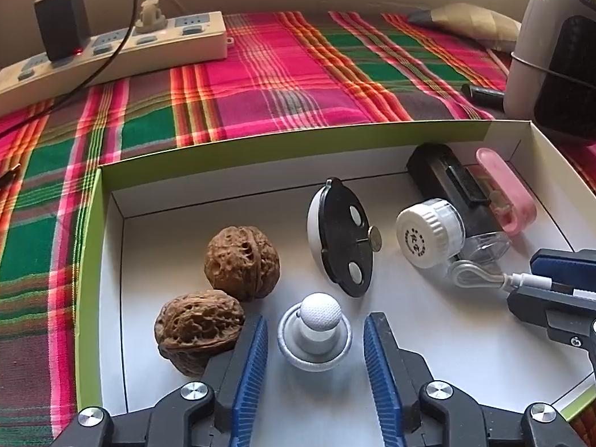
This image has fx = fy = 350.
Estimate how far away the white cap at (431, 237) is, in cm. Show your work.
Actual span ≈ 2.6 cm
Edge pixels: (420, 203), (440, 263)
Span in pixels = √((440 − 420)² + (263 − 203)²) = 63 px
Distance = focal length × actual span / span in pixels = 350 × 2.6 / 63 = 14.4 cm
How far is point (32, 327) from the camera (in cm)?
11.5
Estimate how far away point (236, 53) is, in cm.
27.9
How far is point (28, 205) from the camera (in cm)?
15.5
